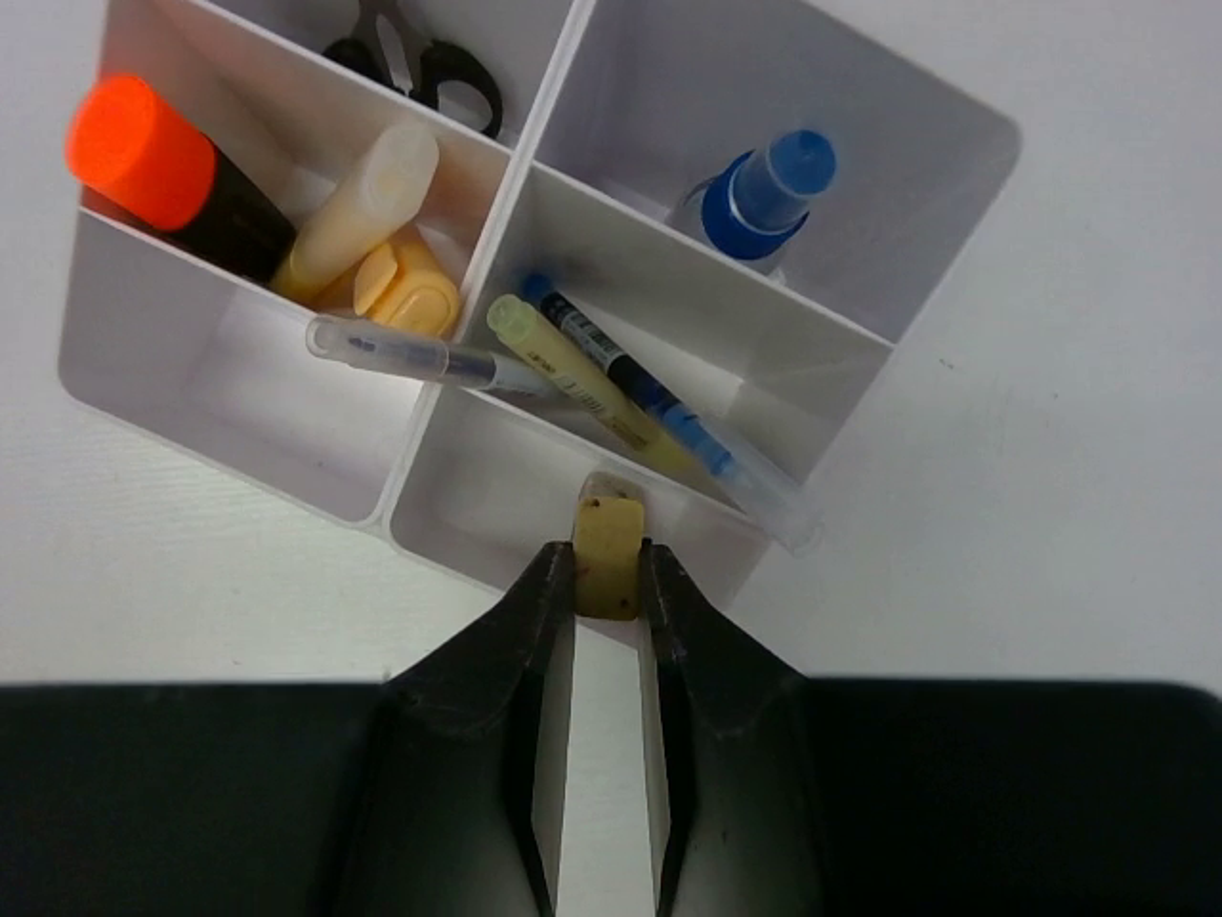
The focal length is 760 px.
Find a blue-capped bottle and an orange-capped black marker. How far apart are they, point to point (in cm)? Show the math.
Blue-capped bottle: pixel (749, 209), depth ≈ 16.5 cm
Orange-capped black marker: pixel (134, 148), depth ≈ 16.2 cm
Difference across the image ≈ 13.5 cm
Depth difference = 16.5 − 16.2 = 0.3 cm
Distance = √(difference across the image² + depth difference²) = √(13.5² + 0.3²) = 13.5 cm
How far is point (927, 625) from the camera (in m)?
0.290
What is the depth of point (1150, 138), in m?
0.296
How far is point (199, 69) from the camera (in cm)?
18.9
